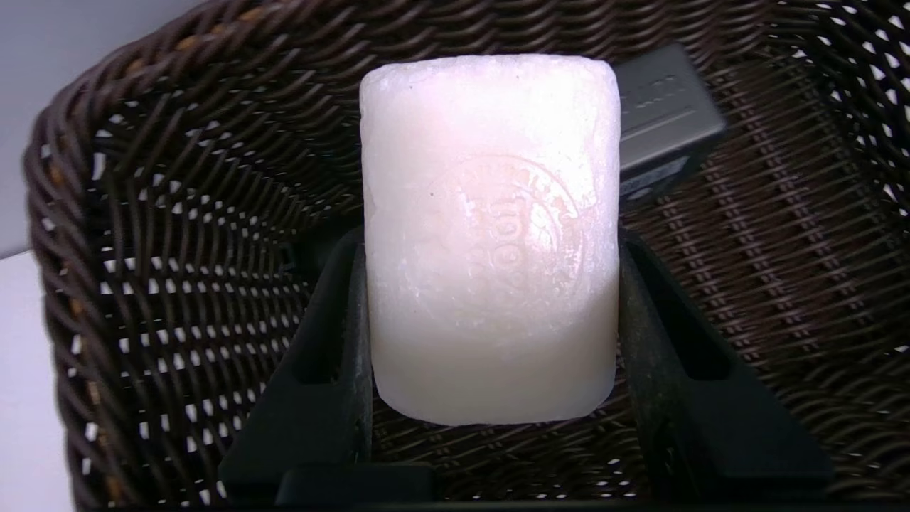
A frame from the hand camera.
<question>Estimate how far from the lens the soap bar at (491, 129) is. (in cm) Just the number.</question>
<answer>9</answer>
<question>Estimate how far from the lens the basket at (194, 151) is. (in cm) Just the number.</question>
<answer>15</answer>
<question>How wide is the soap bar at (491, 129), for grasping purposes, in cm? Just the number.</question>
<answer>5</answer>
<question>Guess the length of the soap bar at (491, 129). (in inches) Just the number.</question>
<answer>3</answer>
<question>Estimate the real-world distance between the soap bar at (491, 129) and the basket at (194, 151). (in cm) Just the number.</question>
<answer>11</answer>
